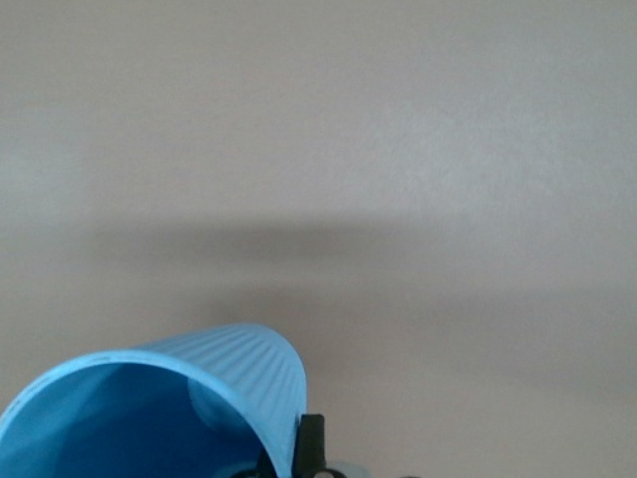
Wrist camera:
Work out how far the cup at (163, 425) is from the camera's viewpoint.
19.7 centimetres
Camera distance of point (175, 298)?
36.3 centimetres
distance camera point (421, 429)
35.0 centimetres
